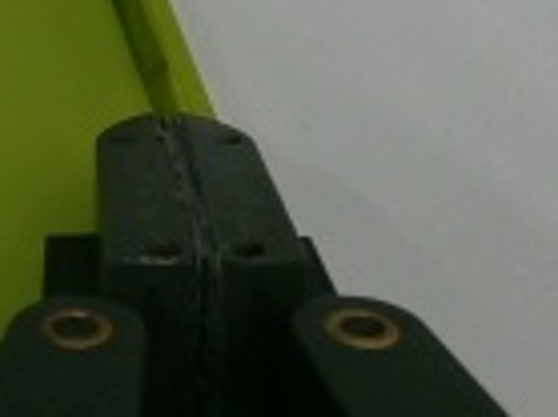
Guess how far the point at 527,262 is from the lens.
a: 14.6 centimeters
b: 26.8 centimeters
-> a
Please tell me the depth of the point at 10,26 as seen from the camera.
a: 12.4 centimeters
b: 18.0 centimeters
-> a
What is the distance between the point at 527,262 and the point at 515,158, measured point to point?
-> 1.8 centimeters.
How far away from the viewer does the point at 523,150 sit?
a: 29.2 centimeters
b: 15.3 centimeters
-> b
